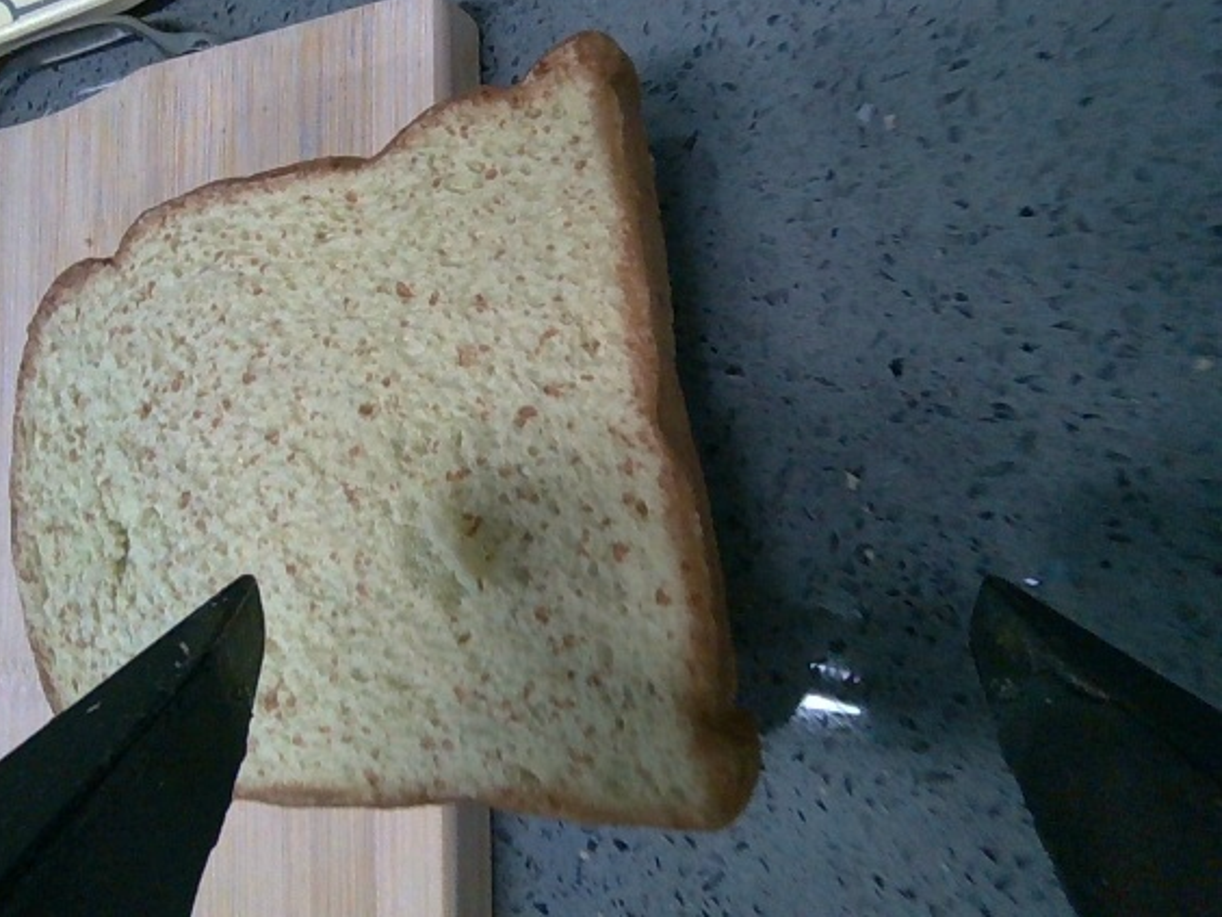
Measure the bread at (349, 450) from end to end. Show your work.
Real size ≈ 10.7 cm
Edge pixels: (297, 166), (413, 801)
Size in the image = √((413 − 297)² + (801 − 166)²) = 646 px
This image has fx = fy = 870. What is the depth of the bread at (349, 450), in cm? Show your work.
Depth = focal length × real size ÷ size in the image = 870 × 10.7 ÷ 646 = 14.4 cm
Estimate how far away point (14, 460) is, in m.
0.181
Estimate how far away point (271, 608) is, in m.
0.149
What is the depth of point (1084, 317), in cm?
12.3
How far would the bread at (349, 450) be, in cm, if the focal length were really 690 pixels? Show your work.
Depth = focal length × real size ÷ size in the image = 690 × 10.7 ÷ 646 = 11.4 cm
